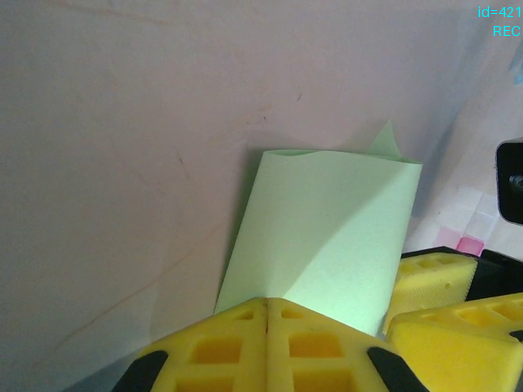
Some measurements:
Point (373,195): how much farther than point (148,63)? 62 mm
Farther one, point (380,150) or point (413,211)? point (413,211)
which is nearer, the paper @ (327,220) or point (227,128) point (227,128)
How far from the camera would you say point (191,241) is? 64 mm
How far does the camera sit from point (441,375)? 103 mm
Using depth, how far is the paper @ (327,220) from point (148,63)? 68 mm
